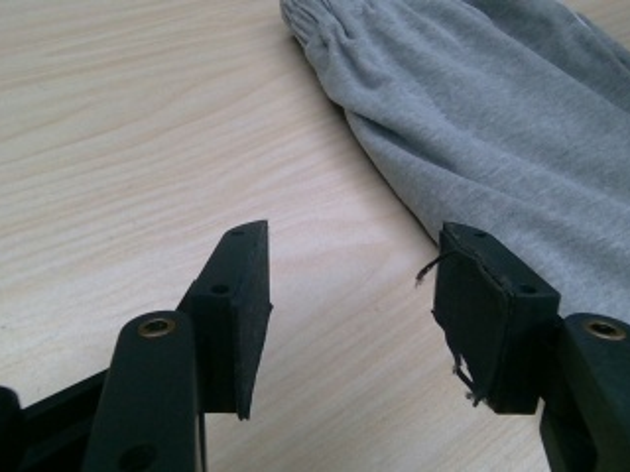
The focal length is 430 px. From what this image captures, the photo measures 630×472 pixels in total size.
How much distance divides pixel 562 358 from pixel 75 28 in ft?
0.948

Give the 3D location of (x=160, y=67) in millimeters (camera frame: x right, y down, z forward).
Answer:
(-85, -93, 236)

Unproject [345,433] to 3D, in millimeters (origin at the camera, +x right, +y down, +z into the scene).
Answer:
(10, 67, 143)

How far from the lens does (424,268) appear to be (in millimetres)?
177

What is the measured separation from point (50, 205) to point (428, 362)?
0.167 meters

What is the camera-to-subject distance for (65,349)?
14.9 cm

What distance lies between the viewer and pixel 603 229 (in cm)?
19.5

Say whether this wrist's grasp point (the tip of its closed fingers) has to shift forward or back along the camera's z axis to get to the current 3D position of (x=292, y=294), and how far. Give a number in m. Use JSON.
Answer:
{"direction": "forward", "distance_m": 0.057}

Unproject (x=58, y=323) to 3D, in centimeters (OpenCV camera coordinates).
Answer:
(-9.2, 3.1, 15.3)

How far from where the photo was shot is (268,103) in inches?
9.07

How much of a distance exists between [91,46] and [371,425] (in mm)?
244

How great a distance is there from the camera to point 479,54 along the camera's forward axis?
0.255 m

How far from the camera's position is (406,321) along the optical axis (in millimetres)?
169

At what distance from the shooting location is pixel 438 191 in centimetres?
18.6

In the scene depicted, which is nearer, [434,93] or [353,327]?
[353,327]

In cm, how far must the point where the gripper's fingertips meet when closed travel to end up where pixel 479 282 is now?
3.7

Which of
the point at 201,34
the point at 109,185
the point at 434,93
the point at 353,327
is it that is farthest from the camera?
the point at 201,34

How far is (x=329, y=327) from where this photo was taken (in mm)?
164

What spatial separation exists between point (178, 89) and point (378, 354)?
17.1 centimetres

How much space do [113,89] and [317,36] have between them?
0.113 meters

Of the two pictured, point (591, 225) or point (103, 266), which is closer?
point (103, 266)

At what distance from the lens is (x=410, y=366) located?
0.159m

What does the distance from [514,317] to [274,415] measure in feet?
0.319

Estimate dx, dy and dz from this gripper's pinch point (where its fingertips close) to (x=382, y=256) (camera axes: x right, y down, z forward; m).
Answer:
(0.019, 0.001, 0.071)

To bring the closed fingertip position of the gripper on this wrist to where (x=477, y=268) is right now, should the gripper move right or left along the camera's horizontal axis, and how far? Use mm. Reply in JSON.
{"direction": "right", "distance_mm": 22}

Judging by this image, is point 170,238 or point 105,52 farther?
point 105,52

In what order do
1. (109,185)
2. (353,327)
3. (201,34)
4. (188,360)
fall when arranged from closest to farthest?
1. (188,360)
2. (353,327)
3. (109,185)
4. (201,34)
